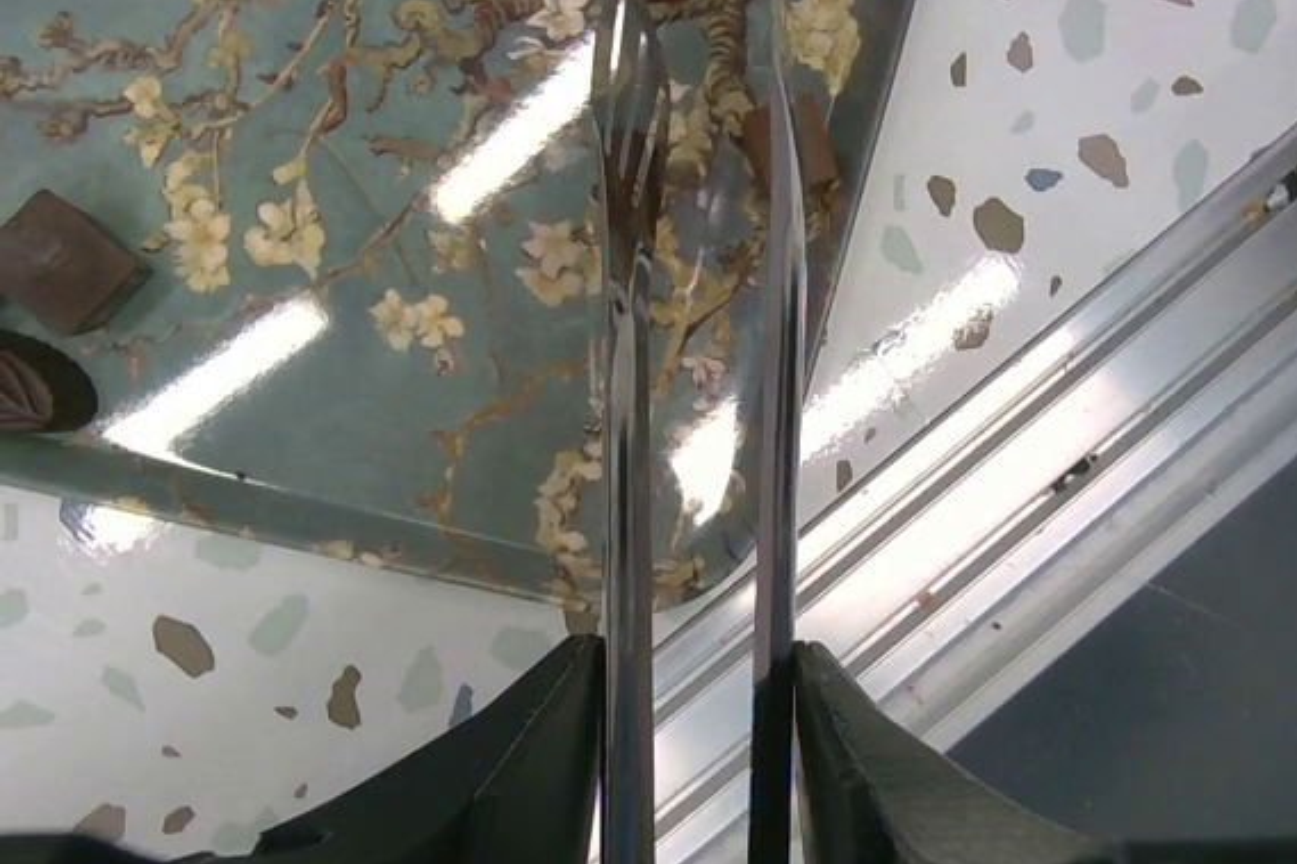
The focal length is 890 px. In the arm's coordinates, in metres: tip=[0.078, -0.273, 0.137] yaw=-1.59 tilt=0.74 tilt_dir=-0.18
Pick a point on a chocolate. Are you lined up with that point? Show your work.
Chocolate: at (62, 265)
Where the gripper would land if lowered vertically: (653, 548)
Gap right in the picture ≈ -0.145 m
Gap up in the picture ≈ 0.076 m
Picture right, in the arm's axes = (cos(yaw), sin(yaw)) = (cos(-1.59), sin(-1.59)) = (-0.019, -1.000)
Picture up, in the arm's axes = (-sin(yaw), cos(yaw)) = (1.000, -0.019)
Move = gap right × picture right + gap up × picture up = -0.145 × (-0.019, -1.000) + 0.076 × (1.000, -0.019) = (0.079, 0.144) m
New position = tip + move = (0.078, -0.273) + (0.079, 0.144) = (0.157, -0.129) m
Distance to move = √(0.079² + 0.144²) = 0.164 m
Lined up (within 0.02 m)? 0.164 ≥ 0.02, so no
